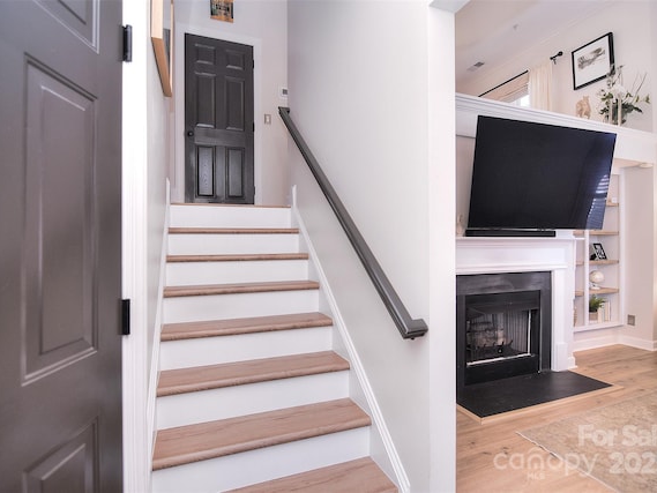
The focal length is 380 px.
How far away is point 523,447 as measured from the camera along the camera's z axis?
6.90 feet

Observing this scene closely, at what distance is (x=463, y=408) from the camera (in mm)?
2580

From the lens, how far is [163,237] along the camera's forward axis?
7.78 ft

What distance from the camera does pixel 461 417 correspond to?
8.10 ft

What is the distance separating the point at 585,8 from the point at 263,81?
12.3ft

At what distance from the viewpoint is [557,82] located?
482 cm

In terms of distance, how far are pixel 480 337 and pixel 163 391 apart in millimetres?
2444

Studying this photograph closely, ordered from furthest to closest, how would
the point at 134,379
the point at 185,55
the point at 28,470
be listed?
the point at 185,55, the point at 134,379, the point at 28,470

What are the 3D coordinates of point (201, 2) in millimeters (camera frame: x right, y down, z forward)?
(-1433, -2747, 4263)

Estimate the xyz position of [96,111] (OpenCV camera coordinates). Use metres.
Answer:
(-0.67, -0.39, 1.08)

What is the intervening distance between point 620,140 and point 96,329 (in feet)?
14.6

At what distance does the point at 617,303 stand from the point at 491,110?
111 inches

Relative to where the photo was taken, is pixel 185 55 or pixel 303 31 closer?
pixel 303 31

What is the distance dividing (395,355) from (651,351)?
3745 millimetres

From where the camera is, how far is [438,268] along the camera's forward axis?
147 cm

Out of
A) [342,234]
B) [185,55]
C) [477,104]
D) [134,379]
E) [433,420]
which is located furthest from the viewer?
[185,55]

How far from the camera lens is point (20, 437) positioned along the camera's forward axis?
2.63 feet

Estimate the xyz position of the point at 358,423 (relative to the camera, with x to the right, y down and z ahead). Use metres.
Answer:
(0.14, 0.82, 1.77)

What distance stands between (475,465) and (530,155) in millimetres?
2195

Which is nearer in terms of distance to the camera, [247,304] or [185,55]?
[247,304]

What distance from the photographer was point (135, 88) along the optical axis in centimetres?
124

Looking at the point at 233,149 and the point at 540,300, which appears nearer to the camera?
the point at 540,300

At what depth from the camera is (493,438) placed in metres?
2.21
